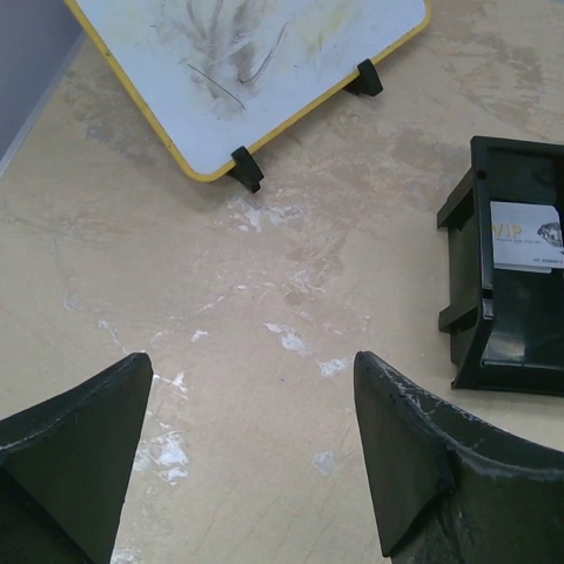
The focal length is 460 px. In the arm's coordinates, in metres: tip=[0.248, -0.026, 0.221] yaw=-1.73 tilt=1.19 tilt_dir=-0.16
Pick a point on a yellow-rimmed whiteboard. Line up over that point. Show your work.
Yellow-rimmed whiteboard: pixel (221, 73)
Spot straight below the gripper: (257, 416)
Offset right in the image ~ -0.032 m
Offset up in the image ~ 0.260 m
Image right, in the arm's axes = (cos(yaw), sin(yaw)) = (cos(-1.73), sin(-1.73)) = (-0.159, -0.987)
Image up, in the arm's axes = (-sin(yaw), cos(yaw)) = (0.987, -0.159)
Move = offset right * image right + offset up * image up = -0.032 * (-0.159, -0.987) + 0.260 * (0.987, -0.159) = (0.262, -0.010) m
Goal = tip + move = (0.248, -0.026) + (0.262, -0.010) = (0.510, -0.036) m
Length of the move = sqrt(0.262**2 + (-0.010)**2) = 0.262 m
Lined up to begin with (within 0.02 m)? 0.262 >= 0.02, so no
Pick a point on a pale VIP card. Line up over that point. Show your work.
Pale VIP card: pixel (526, 232)
Spot straight below the gripper: (257, 416)
Offset right in the image ~ 0.227 m
Offset up in the image ~ 0.150 m
Image right, in the arm's axes = (cos(yaw), sin(yaw)) = (cos(-1.73), sin(-1.73)) = (-0.159, -0.987)
Image up, in the arm's axes = (-sin(yaw), cos(yaw)) = (0.987, -0.159)
Move = offset right * image right + offset up * image up = 0.227 * (-0.159, -0.987) + 0.150 * (0.987, -0.159) = (0.112, -0.248) m
Goal = tip + move = (0.248, -0.026) + (0.112, -0.248) = (0.360, -0.274) m
Length of the move = sqrt(0.112**2 + (-0.248)**2) = 0.272 m
Lined up to begin with (within 0.02 m)? 0.272 >= 0.02, so no
